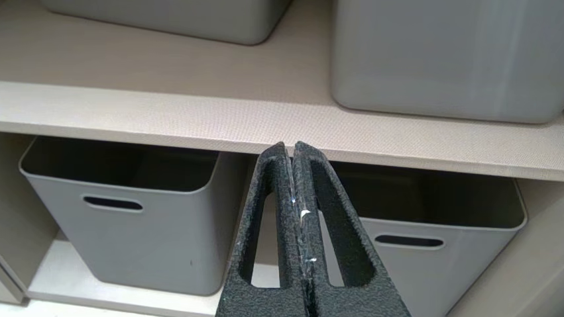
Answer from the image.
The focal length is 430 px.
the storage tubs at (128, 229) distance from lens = 0.562 metres
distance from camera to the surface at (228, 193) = 0.584 metres
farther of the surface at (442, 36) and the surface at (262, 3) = the surface at (262, 3)
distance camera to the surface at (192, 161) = 0.803 metres
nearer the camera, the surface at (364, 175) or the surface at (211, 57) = the surface at (211, 57)
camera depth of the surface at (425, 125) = 0.430 metres
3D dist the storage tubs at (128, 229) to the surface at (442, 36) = 0.440 metres
